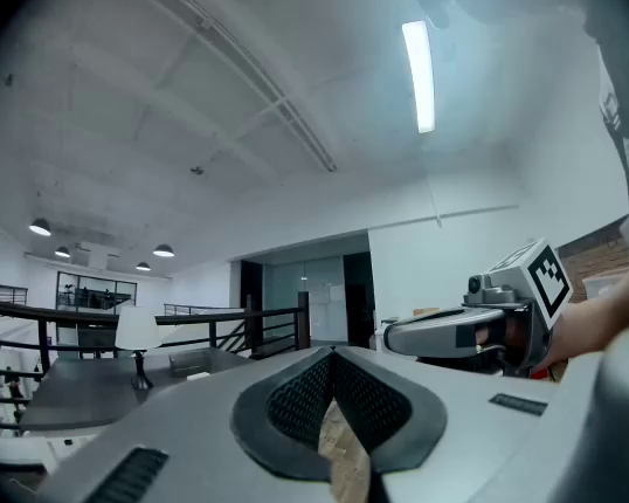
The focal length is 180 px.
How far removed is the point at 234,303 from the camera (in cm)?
460.8

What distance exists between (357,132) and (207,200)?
156.15 inches

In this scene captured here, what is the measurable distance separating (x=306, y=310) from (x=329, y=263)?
2.392 meters

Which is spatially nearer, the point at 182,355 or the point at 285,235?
the point at 182,355

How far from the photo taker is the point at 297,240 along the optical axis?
129.73 inches

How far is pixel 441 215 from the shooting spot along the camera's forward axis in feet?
7.178

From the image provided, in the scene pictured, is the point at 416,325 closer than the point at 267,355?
Yes

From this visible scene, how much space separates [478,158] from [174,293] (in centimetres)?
982.7

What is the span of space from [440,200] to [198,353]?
127.57 inches

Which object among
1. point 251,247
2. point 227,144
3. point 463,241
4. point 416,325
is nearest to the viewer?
point 416,325

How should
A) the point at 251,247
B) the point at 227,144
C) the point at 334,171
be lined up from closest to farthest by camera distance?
the point at 227,144 → the point at 334,171 → the point at 251,247

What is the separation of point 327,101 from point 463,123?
208.8cm

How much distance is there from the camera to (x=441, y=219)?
7.216ft

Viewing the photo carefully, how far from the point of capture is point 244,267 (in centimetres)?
533.8

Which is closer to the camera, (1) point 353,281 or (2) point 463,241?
(2) point 463,241

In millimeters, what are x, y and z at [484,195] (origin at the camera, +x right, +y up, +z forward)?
(2508, 883, 1898)

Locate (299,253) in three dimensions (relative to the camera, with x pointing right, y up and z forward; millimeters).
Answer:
(-464, -54, 5568)

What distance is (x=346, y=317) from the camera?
15.213 ft

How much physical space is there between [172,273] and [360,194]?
283.30 inches

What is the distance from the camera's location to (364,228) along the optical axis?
2729mm

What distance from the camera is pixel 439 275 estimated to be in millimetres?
2086

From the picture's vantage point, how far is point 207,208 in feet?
15.422

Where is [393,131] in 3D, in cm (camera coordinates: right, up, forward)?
(119.1, 191.5, 232.6)
